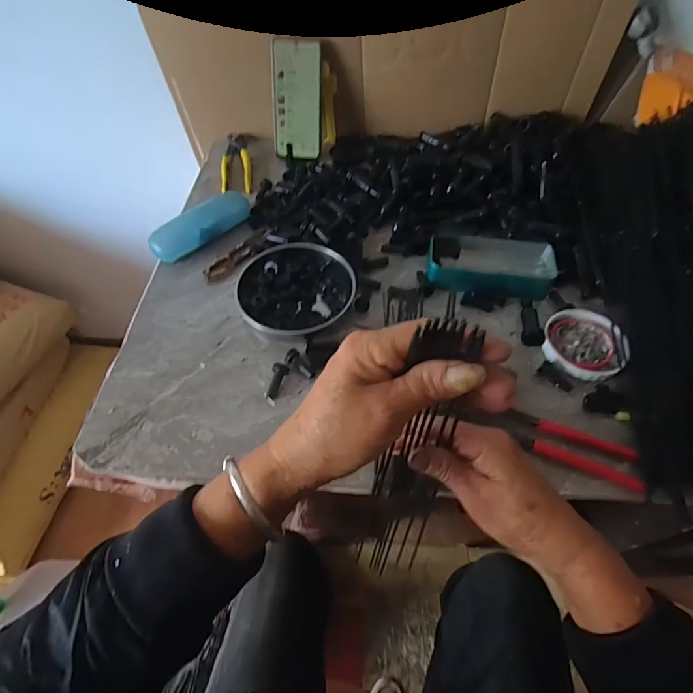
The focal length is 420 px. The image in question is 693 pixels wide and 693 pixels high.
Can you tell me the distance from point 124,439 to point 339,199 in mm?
435

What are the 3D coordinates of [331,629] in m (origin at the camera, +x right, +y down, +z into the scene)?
(-0.034, 0.655, 0.965)

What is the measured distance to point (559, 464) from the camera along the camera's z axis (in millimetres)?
396

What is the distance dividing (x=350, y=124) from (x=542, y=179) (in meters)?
0.345

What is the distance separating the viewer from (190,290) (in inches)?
21.08

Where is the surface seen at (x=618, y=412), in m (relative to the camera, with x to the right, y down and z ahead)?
(0.278, 0.068, 0.426)

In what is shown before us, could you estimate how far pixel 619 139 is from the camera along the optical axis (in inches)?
24.70

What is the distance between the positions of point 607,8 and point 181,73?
655mm

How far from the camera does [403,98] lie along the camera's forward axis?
0.700 meters

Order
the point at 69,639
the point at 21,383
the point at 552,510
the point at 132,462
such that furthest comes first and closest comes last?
the point at 21,383
the point at 132,462
the point at 552,510
the point at 69,639

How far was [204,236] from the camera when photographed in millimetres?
574

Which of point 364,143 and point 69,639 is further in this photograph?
point 364,143

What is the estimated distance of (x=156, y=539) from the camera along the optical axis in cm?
22.2

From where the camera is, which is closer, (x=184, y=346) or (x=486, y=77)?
(x=184, y=346)

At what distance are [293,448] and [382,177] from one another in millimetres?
537

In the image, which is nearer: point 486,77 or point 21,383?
point 486,77

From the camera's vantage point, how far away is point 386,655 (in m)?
0.943

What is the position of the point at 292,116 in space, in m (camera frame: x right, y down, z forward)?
(-0.090, -0.379, 0.687)

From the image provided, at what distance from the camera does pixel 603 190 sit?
1.909ft

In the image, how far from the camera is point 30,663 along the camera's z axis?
8.05 inches

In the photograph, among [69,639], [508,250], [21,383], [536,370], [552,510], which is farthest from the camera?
[21,383]

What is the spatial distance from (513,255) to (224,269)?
0.378 m

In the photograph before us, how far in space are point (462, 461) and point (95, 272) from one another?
1.318 m
